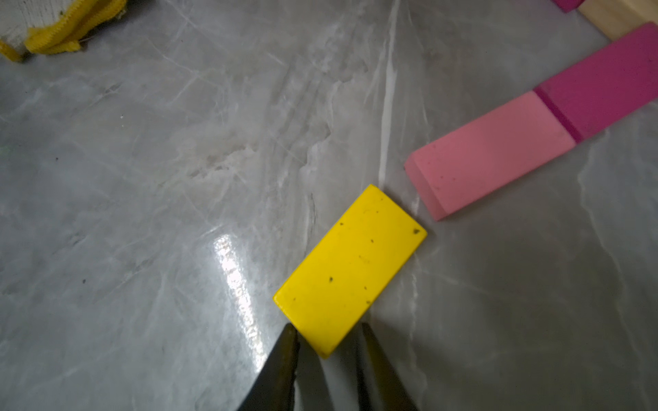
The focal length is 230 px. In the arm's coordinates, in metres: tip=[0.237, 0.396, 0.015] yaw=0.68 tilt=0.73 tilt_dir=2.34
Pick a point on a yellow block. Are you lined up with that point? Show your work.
Yellow block: pixel (350, 268)
Spot straight below the gripper: (328, 336)
Offset right in the picture ~ 0.009 m
Offset up in the picture ~ 0.024 m
Picture right, in the arm's axes = (cos(yaw), sin(yaw)) = (cos(0.68), sin(0.68)) = (0.778, 0.629)
Picture up, in the arm's axes = (-sin(yaw), cos(yaw)) = (-0.629, 0.778)
Move = offset right * picture right + offset up * picture up = 0.009 * (0.778, 0.629) + 0.024 * (-0.629, 0.778) = (-0.008, 0.024) m
New position = tip + move = (0.237, 0.396) + (-0.008, 0.024) = (0.229, 0.420) m
Length of the move = sqrt((-0.008)**2 + 0.024**2) = 0.025 m
Lined up (within 0.02 m)? 0.025 >= 0.02, so no
